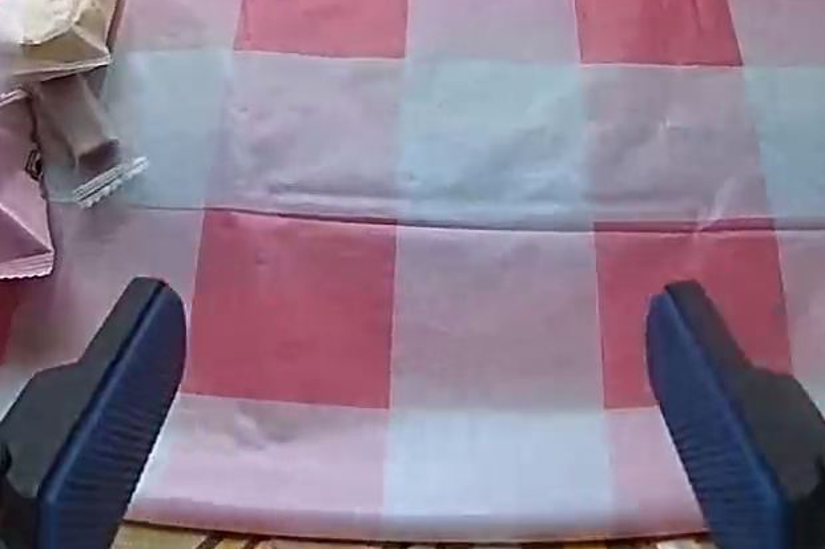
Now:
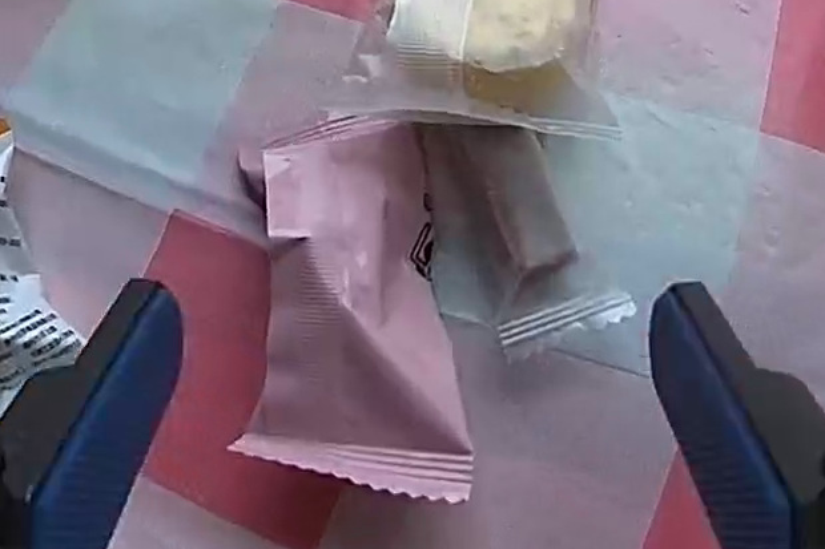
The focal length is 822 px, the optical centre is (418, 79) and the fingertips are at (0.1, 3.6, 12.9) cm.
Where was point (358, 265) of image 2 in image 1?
out of view
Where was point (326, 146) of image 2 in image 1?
out of view
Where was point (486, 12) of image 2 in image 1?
[36, 15]
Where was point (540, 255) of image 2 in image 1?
[88, 145]
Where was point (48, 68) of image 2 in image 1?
out of view
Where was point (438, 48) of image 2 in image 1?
[8, 38]
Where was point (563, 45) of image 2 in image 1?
[78, 21]
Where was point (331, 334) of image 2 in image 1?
out of view
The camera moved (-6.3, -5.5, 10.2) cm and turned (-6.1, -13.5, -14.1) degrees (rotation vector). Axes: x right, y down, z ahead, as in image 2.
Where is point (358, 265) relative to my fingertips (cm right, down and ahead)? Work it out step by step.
Same point in image 1: out of view, so can't triangulate
Depth ~ 13.3 cm
Right of the camera = (x - centre x) * depth / focal length = (358 - 418) * 13.3 / 822 = -1.0 cm
Down from the camera = (y - centre y) * depth / focal length = (265 - 79) * 13.3 / 822 = 3.0 cm
From the fingertips = (right, down, depth) - fingertips = (-1.0, 3.0, 13.3) - (0.1, 3.6, 12.9) = (-1.1, -0.6, 0.4) cm
Between the fingers? maybe
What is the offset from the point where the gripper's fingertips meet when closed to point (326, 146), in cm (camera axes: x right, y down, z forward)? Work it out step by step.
Same point in image 1: out of view, so can't triangulate
Depth ~ 15.3 cm
Right of the camera = (x - centre x) * depth / focal length = (326 - 418) * 15.3 / 822 = -1.7 cm
Down from the camera = (y - centre y) * depth / focal length = (146 - 79) * 15.3 / 822 = 1.2 cm
From the fingertips = (right, down, depth) - fingertips = (-1.7, 1.2, 15.3) - (0.1, 3.6, 12.9) = (-1.8, -2.4, 2.4) cm
Between the fingers? no
